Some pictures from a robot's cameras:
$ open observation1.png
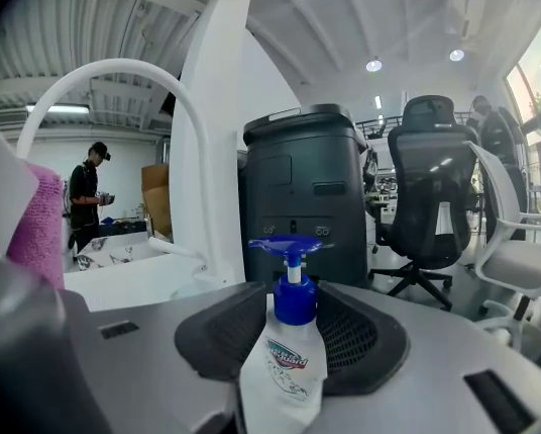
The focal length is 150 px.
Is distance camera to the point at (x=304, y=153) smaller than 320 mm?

No.

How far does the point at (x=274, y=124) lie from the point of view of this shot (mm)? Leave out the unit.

553

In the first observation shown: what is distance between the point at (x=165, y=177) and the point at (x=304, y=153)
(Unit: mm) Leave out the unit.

1424

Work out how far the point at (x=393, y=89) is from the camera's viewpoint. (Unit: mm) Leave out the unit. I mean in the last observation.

3146

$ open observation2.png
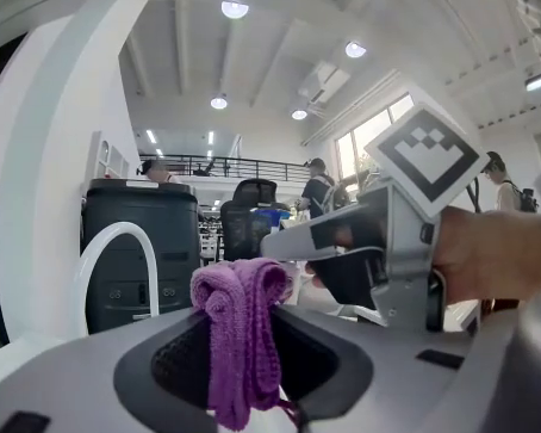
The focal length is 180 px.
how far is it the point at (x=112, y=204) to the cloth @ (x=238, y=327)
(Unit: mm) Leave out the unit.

783

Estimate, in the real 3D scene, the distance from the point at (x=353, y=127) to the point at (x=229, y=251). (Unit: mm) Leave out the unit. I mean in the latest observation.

6072

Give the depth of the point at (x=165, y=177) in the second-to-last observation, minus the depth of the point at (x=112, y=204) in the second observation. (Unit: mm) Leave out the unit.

788

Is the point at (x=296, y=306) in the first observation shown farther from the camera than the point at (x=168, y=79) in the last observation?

No.

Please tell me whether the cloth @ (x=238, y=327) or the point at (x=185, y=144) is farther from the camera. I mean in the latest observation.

point at (x=185, y=144)

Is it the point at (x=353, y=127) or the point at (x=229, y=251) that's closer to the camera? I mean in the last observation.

point at (x=229, y=251)

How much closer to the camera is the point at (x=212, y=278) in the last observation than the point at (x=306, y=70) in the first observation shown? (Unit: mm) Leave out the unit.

3997

